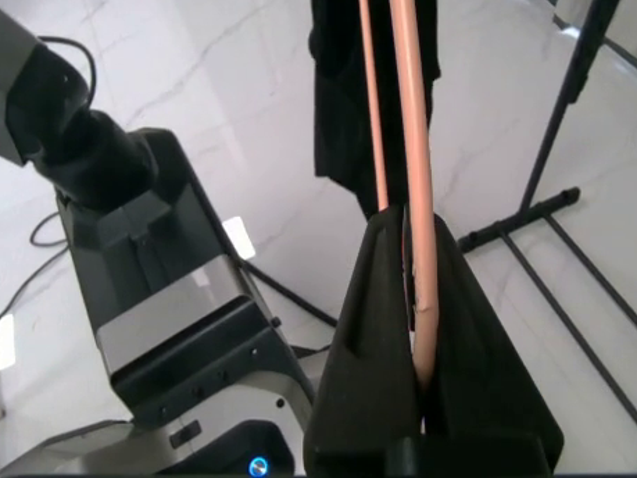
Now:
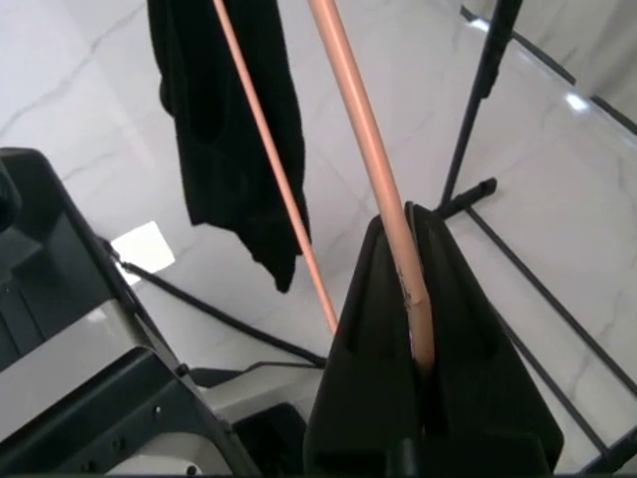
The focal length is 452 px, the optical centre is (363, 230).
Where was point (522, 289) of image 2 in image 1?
[601, 303]
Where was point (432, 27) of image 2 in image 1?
[522, 35]
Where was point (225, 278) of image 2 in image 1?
[306, 267]
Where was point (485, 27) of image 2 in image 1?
[576, 33]
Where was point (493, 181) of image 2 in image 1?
[576, 190]
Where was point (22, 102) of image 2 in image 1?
[143, 100]
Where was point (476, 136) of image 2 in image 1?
[561, 145]
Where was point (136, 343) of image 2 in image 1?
[241, 292]
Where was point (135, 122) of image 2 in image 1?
[235, 121]
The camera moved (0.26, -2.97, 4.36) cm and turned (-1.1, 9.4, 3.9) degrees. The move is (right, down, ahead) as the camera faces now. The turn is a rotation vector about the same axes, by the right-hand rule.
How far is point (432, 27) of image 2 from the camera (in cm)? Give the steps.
Same point in image 1: (522, 35)
Lens distortion: small
Corrected for the turn = (522, 35) rotated by (1.1, -9.4, -3.9) degrees = (430, 25)
Shift in x = 430 - 432 = -2 px, too small to triangulate
Depth by eye ≈ 171.8 cm
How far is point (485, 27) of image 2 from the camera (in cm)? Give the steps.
Same point in image 1: (576, 33)
Lens distortion: small
Corrected for the turn = (576, 33) rotated by (1.1, -9.4, -3.9) degrees = (479, 23)
Shift in x = 479 - 485 = -6 px, too small to triangulate
Depth by eye ≈ 172.3 cm
